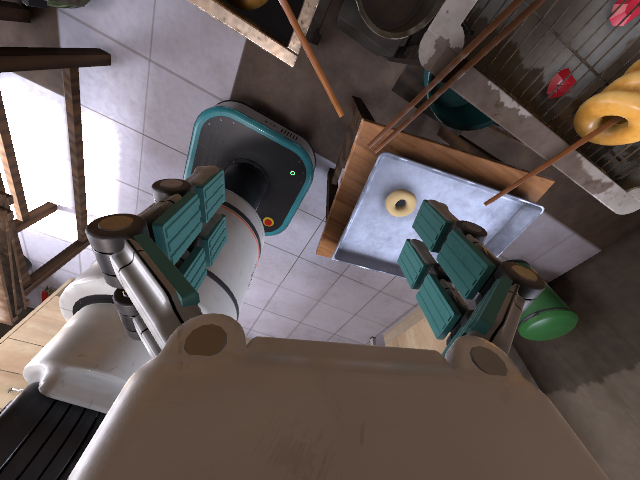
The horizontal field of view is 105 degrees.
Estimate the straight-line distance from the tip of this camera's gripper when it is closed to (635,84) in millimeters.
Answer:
408

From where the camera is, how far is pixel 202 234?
12.5 cm

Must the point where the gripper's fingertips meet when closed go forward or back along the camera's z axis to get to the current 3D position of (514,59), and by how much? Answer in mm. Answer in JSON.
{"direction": "forward", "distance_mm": 199}

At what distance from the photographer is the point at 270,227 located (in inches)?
43.86

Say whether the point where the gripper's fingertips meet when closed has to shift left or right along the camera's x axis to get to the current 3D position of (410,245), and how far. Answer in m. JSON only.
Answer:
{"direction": "right", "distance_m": 0.056}

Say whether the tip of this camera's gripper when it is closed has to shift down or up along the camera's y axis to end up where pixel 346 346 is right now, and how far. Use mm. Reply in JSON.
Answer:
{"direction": "down", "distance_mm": 35}

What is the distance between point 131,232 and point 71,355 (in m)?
0.409

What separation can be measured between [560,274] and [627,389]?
60.7 centimetres

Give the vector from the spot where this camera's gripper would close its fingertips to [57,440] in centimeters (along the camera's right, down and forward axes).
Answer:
(-30.8, 24.5, 14.0)

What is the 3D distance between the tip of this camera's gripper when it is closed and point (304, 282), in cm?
150.1

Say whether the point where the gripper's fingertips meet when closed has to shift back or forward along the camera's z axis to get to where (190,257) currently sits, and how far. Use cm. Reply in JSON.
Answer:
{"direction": "back", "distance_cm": 3.8}

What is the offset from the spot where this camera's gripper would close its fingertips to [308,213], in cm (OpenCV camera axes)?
(-6.1, -12.9, 114.6)

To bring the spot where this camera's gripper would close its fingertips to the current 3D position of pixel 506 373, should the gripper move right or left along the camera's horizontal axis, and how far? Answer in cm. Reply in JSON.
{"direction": "right", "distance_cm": 4.0}

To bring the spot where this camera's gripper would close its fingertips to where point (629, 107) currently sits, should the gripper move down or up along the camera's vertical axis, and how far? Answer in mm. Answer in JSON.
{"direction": "up", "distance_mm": 139}

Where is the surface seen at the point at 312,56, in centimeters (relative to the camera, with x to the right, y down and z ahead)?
(-0.8, -20.2, 27.2)

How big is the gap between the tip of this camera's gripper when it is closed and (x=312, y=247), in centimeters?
128.8

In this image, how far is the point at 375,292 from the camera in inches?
64.96

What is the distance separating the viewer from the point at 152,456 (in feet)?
0.107

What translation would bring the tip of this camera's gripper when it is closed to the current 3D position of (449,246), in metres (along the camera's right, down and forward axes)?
(0.061, 0.013, -0.031)

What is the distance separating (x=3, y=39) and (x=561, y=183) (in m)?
2.334
